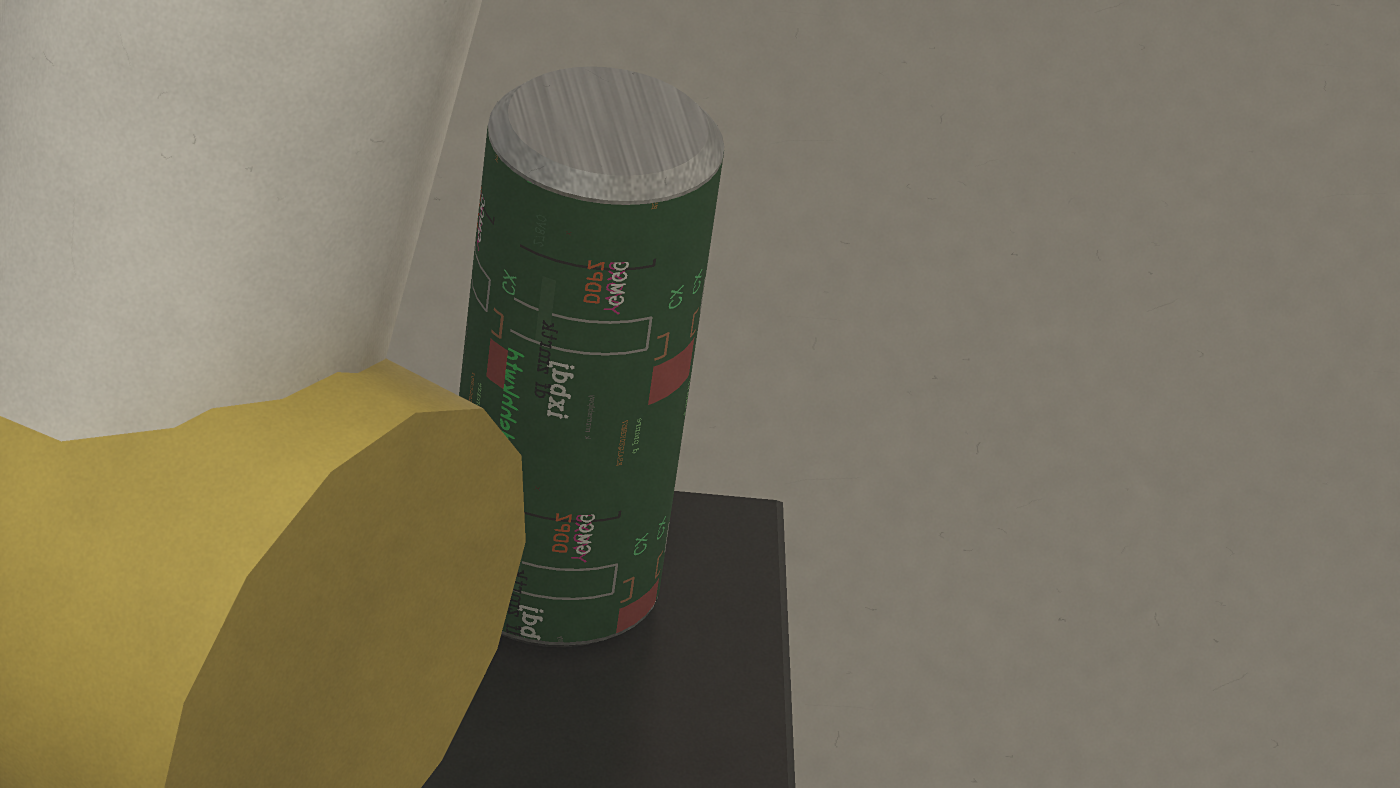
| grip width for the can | 2.1 inches |
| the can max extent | 5.5 inches |
